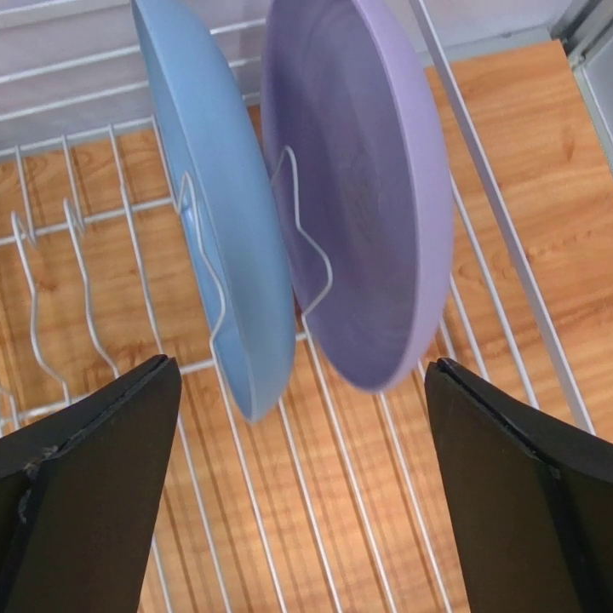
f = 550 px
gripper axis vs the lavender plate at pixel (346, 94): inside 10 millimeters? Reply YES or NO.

NO

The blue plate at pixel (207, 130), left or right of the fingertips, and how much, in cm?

left by 2.8 centimeters

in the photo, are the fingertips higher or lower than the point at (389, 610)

higher

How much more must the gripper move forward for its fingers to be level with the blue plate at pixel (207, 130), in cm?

6.7 centimeters

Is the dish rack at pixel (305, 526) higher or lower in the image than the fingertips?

lower

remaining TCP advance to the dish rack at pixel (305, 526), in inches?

1.0 inches

